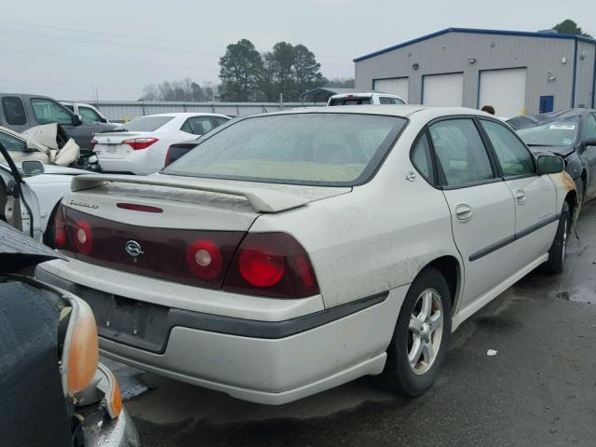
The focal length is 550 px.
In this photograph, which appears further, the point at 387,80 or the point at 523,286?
the point at 387,80

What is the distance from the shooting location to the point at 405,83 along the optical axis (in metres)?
30.2

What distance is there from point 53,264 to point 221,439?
1239mm

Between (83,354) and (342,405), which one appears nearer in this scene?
(83,354)

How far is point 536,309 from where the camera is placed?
4.41m

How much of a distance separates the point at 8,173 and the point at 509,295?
4.24 metres

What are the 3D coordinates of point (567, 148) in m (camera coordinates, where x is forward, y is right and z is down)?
(7.20, 3.50, -0.97)

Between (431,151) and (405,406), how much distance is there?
142 centimetres

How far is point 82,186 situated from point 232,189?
1027 mm

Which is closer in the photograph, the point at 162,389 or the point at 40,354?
the point at 40,354

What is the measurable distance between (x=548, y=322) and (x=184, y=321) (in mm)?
3011

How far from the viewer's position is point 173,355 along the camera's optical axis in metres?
2.33

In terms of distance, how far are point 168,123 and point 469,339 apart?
8192mm

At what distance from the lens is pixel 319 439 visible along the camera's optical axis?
8.86ft

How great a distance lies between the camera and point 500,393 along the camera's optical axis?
122 inches

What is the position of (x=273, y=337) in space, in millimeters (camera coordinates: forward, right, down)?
(2150, -96, 443)

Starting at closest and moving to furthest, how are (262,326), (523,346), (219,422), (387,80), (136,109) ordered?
(262,326) < (219,422) < (523,346) < (136,109) < (387,80)

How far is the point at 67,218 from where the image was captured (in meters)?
2.91

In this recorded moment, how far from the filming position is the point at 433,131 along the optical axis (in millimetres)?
3299

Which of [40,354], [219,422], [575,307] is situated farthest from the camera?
[575,307]

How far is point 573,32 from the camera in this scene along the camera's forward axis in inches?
2004

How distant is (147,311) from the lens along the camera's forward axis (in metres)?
2.42

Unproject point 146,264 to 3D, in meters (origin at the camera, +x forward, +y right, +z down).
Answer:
(2.51, -0.69, 0.19)
